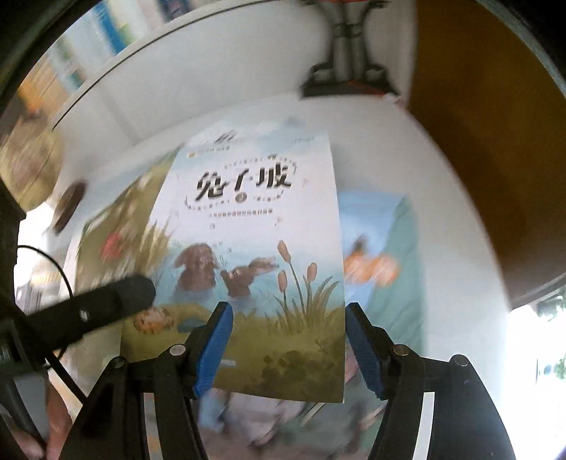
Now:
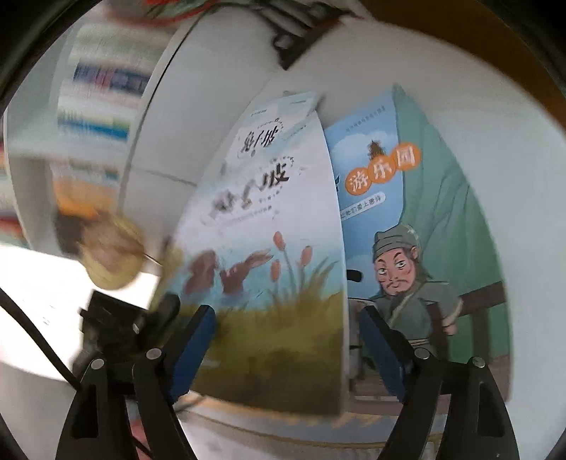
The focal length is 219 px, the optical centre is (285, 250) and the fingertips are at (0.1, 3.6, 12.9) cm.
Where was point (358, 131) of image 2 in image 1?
[353, 215]
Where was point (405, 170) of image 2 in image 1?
[380, 281]
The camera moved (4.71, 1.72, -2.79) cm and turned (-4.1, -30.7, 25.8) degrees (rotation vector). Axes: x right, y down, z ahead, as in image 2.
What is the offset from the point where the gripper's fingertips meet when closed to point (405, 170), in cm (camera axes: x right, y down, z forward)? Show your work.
Match in image 1: (380, 281)
Lens distortion: large, but it has little effect on this depth
Without the rotation = (380, 281) rotated by (4.1, 30.7, -25.8) degrees = (586, 172)
Shift in x = 586 − 405 = 181 px
Pixels from centre = 586 − 285 = 301 px
Depth = (focal length × move right − pixels from centre × move ahead) / shift = (219 × 4.71 − 301 × (-2.79)) / 181 = (1031.49 − (-839.79)) / 181 = 1871.28 / 181 = 10.3 cm
Right of the camera ≈ 6.7 cm
Down from the camera ≈ -4.5 cm
From the fingertips = (right, down, depth) − fingertips = (6.7, -4.5, 10.3) − (0.1, 3.6, 12.9) = (6.6, -8.1, -2.6) cm
Between the fingers? no
